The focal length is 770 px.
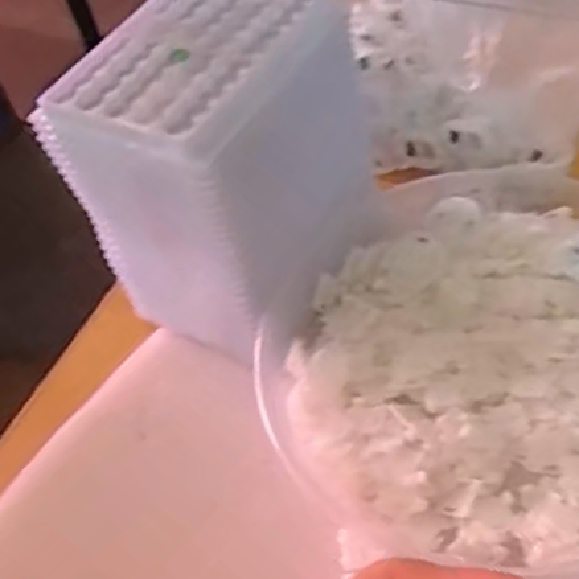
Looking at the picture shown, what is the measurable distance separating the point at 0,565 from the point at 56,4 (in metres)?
1.403

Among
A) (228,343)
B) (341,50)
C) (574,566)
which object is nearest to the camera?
(574,566)

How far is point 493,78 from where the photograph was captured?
0.424 metres

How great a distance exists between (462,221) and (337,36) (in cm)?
12.1

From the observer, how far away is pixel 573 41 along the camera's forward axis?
407mm

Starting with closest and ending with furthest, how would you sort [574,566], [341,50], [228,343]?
[574,566], [341,50], [228,343]

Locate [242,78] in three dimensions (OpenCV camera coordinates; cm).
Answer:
(-2.0, -9.0, 34.0)

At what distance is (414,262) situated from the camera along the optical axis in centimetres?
41.7

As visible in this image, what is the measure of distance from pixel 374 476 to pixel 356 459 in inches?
0.46

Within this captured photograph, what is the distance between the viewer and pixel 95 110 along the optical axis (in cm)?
34.3

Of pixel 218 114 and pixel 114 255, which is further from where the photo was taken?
pixel 114 255

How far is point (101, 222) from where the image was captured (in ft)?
1.345

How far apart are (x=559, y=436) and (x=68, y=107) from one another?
0.268 meters

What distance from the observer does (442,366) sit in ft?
1.267

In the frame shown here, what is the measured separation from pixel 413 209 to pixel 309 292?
0.319 feet

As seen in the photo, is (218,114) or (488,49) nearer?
(218,114)

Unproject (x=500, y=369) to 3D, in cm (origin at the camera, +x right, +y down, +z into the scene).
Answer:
(10.8, 4.1, 38.5)

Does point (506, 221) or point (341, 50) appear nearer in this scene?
point (341, 50)

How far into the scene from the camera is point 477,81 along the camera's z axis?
42.1cm

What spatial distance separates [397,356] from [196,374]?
4.22 inches

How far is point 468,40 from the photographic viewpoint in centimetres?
41.8

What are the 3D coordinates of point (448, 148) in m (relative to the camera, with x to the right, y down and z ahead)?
(0.096, -0.085, 0.461)

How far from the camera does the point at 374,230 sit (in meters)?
0.463
